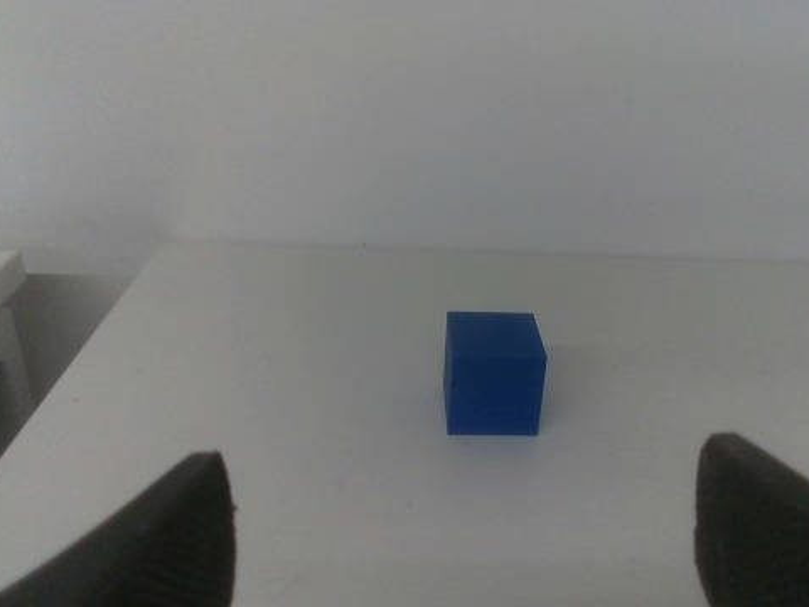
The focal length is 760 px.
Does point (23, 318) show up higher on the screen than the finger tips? Yes.
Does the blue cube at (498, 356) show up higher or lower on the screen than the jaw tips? The blue cube at (498, 356) is higher in the picture.
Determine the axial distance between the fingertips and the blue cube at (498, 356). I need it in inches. Approximately 9.9 inches.
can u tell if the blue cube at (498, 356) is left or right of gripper From what I can see, right.
